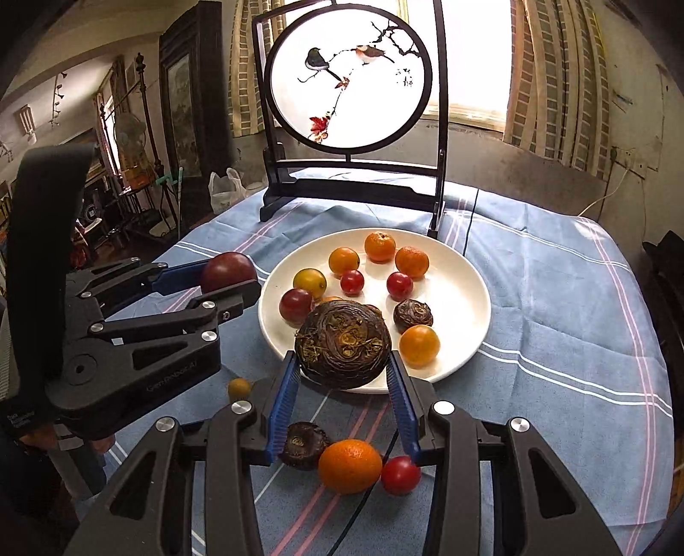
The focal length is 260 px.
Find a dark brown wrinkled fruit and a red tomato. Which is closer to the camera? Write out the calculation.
Dark brown wrinkled fruit: at (343, 342), depth ≈ 11.1 cm
Red tomato: at (400, 477), depth ≈ 14.6 cm
Depths: 11.1 < 14.6
Closer: dark brown wrinkled fruit
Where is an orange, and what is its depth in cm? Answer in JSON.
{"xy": [350, 466], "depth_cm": 14.5}
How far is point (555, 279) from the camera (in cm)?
31.4
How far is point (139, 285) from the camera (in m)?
0.13
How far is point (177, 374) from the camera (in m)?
0.09
